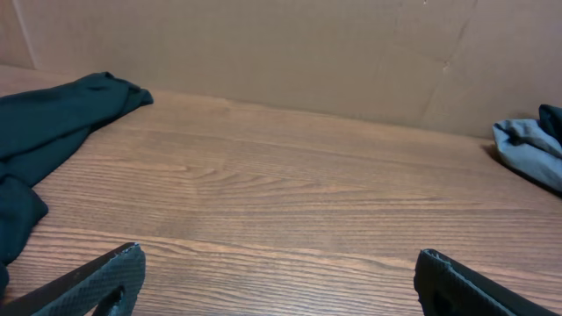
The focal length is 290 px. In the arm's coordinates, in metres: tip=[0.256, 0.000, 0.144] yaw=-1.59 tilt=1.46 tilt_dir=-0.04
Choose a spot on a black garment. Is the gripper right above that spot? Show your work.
Black garment: at (51, 117)
Going straight down, the gripper lands: below the image
Error right in the image ≈ -0.290 m
Error up in the image ≈ 0.288 m
Image right, in the arm's axes = (cos(yaw), sin(yaw)) = (cos(-1.59), sin(-1.59)) = (-0.019, -1.000)
Image up, in the arm's axes = (-sin(yaw), cos(yaw)) = (1.000, -0.019)
Move = error right · image right + error up · image up = -0.290 · (-0.019, -1.000) + 0.288 · (1.000, -0.019) = (0.294, 0.285) m
Goal = tip + move = (0.256, 0.000) + (0.294, 0.285) = (0.550, 0.285) m
Distance to move = √(0.294² + 0.285²) = 0.409 m
Lined up (within 0.02 m)? 0.409 ≥ 0.02, so no
